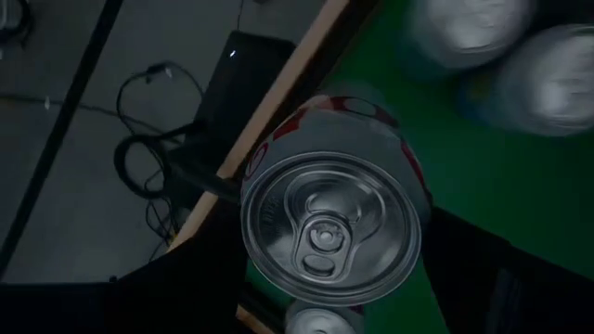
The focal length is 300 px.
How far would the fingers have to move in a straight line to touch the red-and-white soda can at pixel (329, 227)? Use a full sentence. The separation between the fingertips and the red-and-white soda can at pixel (329, 227) measures 15 mm.
